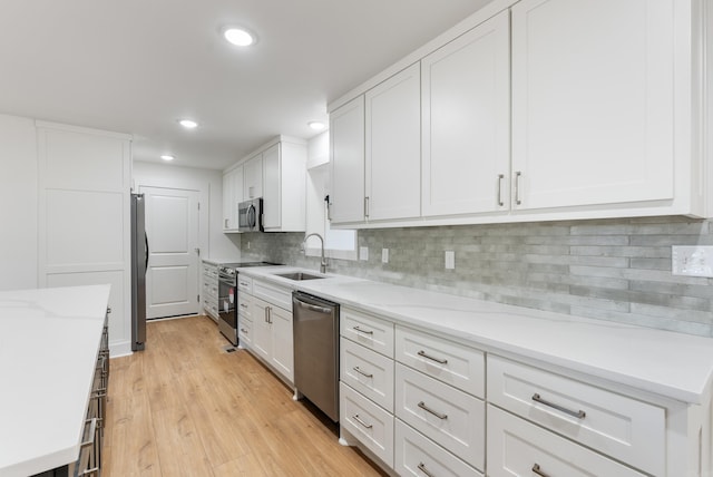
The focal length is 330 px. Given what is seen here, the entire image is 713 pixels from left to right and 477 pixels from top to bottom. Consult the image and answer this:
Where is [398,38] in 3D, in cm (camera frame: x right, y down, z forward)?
(23, -110, 184)

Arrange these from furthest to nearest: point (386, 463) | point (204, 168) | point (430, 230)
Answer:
point (204, 168) → point (430, 230) → point (386, 463)

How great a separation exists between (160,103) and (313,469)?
9.41 feet

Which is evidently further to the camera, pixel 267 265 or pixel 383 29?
pixel 267 265

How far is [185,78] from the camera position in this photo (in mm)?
2285

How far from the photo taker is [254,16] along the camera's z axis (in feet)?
5.43

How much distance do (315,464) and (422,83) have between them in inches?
88.2

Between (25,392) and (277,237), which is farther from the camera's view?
(277,237)

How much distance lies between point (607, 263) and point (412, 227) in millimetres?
1194

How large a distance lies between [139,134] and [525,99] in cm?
374

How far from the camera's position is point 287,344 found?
105 inches

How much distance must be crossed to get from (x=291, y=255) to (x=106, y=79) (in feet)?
8.03

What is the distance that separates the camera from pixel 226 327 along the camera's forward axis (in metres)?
4.06

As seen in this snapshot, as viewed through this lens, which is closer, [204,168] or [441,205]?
[441,205]

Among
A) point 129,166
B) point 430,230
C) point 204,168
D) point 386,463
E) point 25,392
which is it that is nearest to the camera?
point 25,392

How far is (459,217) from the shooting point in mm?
1713

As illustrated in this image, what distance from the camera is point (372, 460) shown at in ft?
6.23

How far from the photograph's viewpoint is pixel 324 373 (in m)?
2.18

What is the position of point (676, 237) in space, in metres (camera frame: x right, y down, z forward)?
(1.20, 0.00, 1.25)

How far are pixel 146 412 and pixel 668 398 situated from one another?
2938mm

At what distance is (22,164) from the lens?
3.10 meters

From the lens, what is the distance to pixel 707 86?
109cm

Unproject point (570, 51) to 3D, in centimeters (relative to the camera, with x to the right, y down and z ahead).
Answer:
(81, -71, 126)
